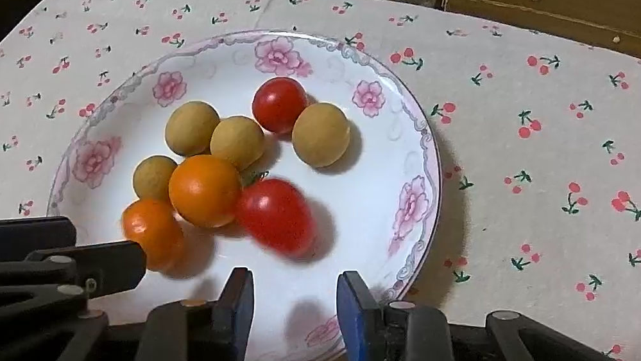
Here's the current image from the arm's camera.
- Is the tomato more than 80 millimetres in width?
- No.
